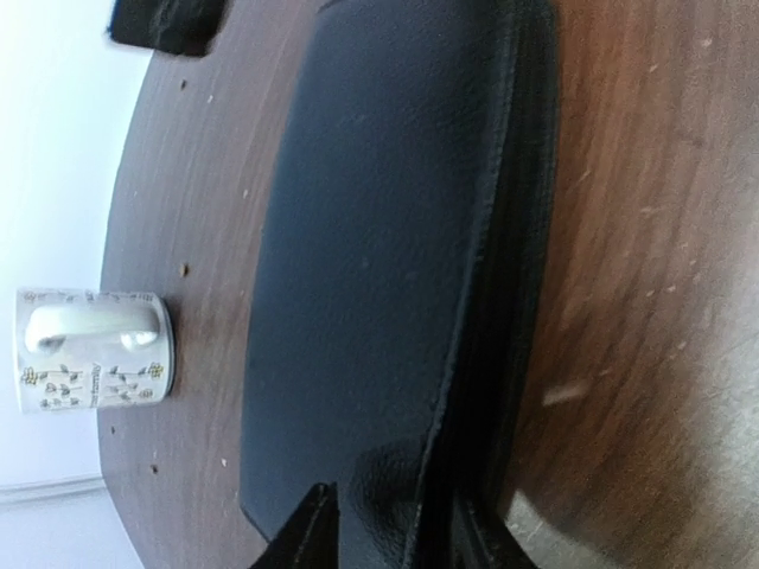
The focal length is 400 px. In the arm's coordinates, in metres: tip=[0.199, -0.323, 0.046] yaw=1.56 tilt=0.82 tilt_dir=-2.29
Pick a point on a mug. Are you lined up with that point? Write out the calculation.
Mug: at (90, 350)
Spot straight below the gripper: (407, 495)
Error right in the image: about -0.218 m
Error up in the image: about 0.026 m
Image right, in the arm's axes = (cos(yaw), sin(yaw)) = (cos(1.56), sin(1.56)) = (0.011, 1.000)
Image up, in the arm's axes = (-sin(yaw), cos(yaw)) = (-1.000, 0.011)
Move = error right * image right + error up * image up = -0.218 * (0.011, 1.000) + 0.026 * (-1.000, 0.011) = (-0.028, -0.218) m
Target = tip + move = (0.199, -0.323) + (-0.028, -0.218) = (0.171, -0.541) m
Distance to move = sqrt((-0.028)^2 + (-0.218)^2) = 0.220 m
Lined up (within 0.02 m)? 0.220 >= 0.02, so no
